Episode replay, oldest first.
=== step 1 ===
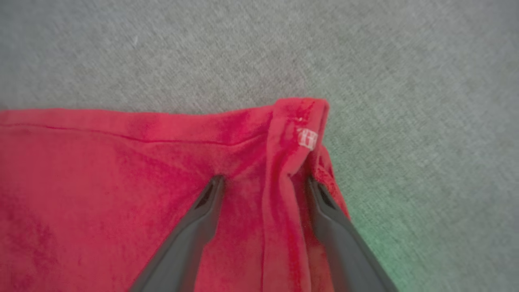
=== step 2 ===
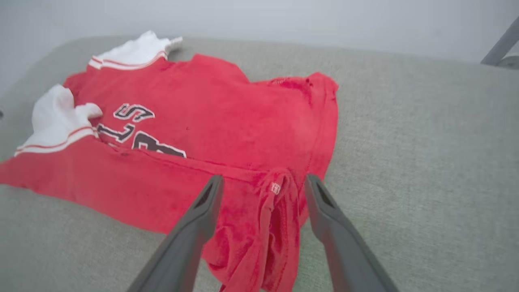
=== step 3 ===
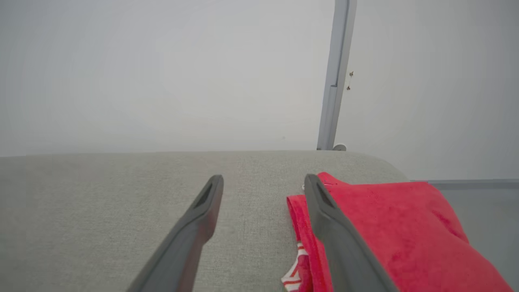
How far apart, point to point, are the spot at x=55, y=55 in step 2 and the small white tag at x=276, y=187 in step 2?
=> 0.658 m
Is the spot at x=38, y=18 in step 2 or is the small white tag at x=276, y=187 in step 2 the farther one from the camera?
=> the spot at x=38, y=18 in step 2
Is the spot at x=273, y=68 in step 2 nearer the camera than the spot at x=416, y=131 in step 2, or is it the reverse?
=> the spot at x=416, y=131 in step 2
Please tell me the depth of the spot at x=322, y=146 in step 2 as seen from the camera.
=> 0.193 m
